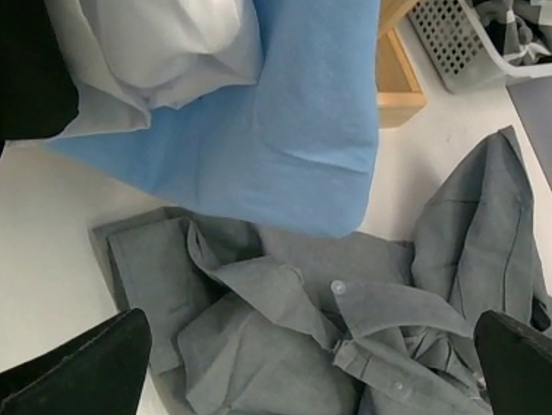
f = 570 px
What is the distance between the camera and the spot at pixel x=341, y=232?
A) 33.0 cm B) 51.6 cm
A
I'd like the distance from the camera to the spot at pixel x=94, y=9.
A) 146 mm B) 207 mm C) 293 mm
B
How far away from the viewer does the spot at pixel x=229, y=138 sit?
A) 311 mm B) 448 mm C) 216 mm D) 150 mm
A
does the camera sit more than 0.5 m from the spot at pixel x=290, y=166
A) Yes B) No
B
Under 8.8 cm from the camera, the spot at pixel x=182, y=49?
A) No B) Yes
A
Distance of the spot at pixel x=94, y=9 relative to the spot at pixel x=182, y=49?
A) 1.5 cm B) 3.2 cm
B
